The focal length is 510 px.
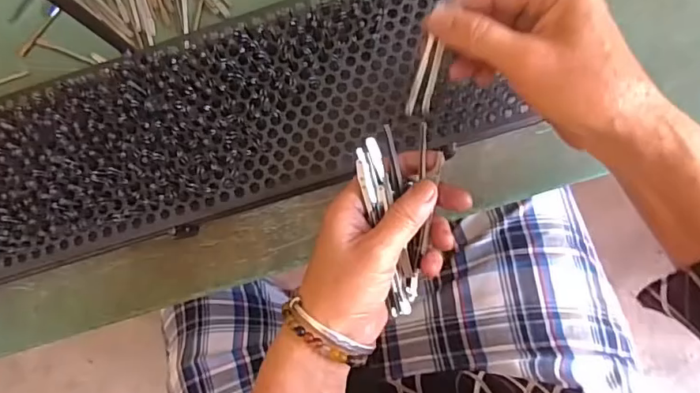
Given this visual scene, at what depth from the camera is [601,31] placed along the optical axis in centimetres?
26.2

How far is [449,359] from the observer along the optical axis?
0.451 m

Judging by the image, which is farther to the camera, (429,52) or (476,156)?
(476,156)

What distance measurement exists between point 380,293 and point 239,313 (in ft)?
0.898

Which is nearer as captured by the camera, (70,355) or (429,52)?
(429,52)

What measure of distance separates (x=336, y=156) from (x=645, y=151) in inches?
7.34

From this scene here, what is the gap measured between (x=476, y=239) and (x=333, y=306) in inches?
9.39

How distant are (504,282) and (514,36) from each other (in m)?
0.261

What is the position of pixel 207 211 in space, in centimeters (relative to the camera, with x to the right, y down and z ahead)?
(-10.7, 1.1, 37.0)

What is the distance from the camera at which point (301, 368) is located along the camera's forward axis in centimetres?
30.0

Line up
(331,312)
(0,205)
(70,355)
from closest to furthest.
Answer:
1. (331,312)
2. (0,205)
3. (70,355)

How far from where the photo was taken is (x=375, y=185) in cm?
32.8

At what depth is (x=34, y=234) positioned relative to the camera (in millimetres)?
367

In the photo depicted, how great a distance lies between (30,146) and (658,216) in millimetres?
417

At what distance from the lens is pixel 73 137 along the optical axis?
14.21 inches

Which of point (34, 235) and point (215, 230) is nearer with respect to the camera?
point (34, 235)

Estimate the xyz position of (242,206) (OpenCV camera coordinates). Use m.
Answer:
(-0.080, 0.007, 0.370)

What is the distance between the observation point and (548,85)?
26.6 centimetres

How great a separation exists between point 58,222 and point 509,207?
0.386m

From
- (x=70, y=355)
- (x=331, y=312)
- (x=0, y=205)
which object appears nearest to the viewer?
(x=331, y=312)

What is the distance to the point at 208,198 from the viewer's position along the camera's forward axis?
372 mm

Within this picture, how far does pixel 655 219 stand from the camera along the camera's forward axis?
0.302 m

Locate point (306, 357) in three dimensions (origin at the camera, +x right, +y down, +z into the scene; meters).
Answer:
(-0.026, 0.092, 0.301)
